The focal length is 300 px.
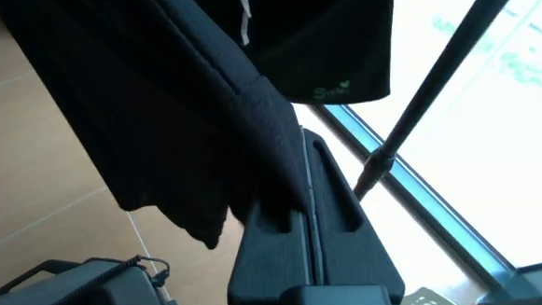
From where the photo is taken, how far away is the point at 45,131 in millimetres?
1262

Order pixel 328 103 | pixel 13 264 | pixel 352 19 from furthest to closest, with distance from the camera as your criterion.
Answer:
1. pixel 13 264
2. pixel 328 103
3. pixel 352 19

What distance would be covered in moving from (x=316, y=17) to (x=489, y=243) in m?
1.166

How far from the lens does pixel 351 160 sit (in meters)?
1.295

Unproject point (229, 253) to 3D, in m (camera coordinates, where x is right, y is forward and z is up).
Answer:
(-0.148, 1.073, -0.360)

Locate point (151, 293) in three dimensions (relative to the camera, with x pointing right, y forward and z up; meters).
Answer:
(-0.318, 0.799, -0.376)

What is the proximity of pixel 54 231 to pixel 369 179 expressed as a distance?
115.2 cm

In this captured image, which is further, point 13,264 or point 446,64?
point 13,264

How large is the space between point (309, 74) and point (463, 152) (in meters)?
0.906

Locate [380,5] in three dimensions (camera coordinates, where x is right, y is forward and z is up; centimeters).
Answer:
(16.6, 44.9, 22.3)

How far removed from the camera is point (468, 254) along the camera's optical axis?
108.9 centimetres

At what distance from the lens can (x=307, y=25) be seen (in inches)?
19.45

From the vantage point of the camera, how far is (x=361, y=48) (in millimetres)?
523

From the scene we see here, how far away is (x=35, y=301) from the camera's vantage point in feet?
2.458

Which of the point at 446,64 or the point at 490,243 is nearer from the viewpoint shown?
the point at 446,64

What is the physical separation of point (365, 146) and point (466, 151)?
38.4 cm

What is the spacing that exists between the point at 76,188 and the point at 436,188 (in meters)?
1.447

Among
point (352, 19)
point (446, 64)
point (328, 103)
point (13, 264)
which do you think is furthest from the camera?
point (13, 264)

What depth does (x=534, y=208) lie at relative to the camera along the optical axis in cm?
103.5

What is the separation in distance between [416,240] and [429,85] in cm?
103.3

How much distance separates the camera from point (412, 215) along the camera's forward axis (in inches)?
46.34

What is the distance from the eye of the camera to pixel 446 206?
1211 millimetres
